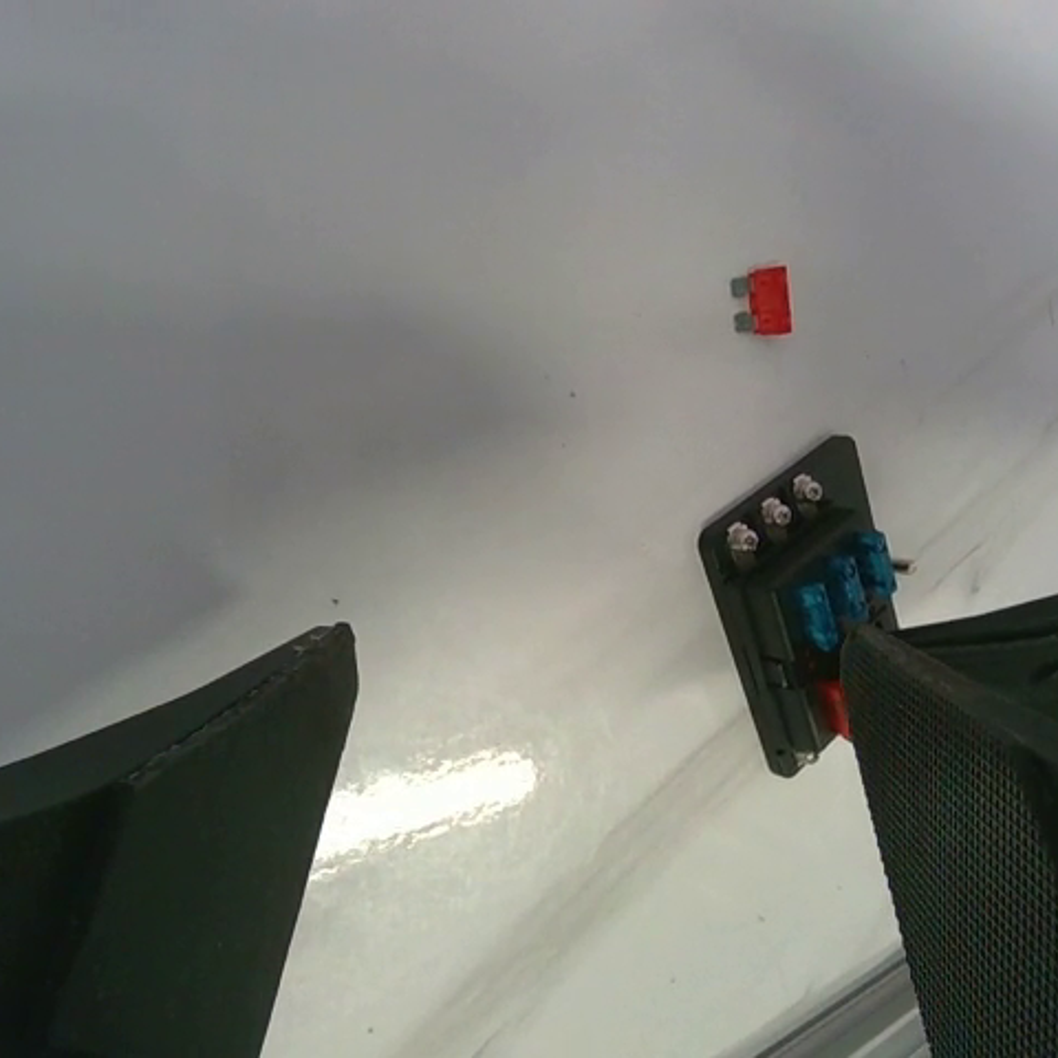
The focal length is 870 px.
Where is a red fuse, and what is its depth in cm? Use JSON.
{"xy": [765, 285], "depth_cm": 23.9}
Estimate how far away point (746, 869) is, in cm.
25.9
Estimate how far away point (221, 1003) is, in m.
0.105
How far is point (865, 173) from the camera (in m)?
0.268
